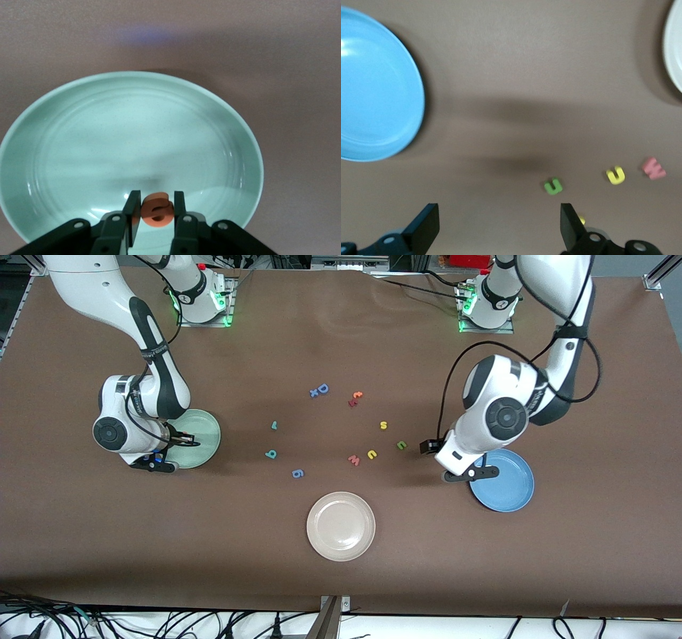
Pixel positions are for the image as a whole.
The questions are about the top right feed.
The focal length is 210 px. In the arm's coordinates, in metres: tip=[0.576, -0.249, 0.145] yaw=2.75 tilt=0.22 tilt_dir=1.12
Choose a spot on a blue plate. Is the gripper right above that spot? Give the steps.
Blue plate: at (372, 89)
Spot straight below the gripper: (507, 140)
Offset right in the picture ~ -0.184 m
Offset up in the picture ~ 0.079 m
Picture right, in the arm's axes = (cos(yaw), sin(yaw)) = (cos(2.75), sin(2.75)) = (-0.924, 0.382)
Picture up, in the arm's axes = (-sin(yaw), cos(yaw)) = (-0.382, -0.924)
Move = offset right * picture right + offset up * picture up = -0.184 * (-0.924, 0.382) + 0.079 * (-0.382, -0.924) = (0.140, -0.143) m
New position = tip + move = (0.576, -0.249) + (0.140, -0.143) = (0.716, -0.392) m
Length of the move = sqrt(0.140**2 + (-0.143)**2) = 0.200 m
Lined up (within 0.02 m)? 0.200 >= 0.02, so no
